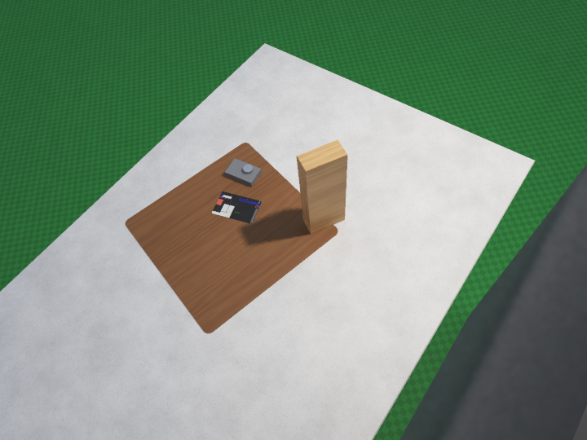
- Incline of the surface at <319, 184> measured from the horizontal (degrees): 90
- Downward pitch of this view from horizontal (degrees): 59
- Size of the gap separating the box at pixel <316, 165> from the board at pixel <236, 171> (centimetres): 13.2
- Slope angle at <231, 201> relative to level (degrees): 0
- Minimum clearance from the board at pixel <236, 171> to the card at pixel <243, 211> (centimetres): 2.7
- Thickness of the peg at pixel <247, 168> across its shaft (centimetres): 2.0
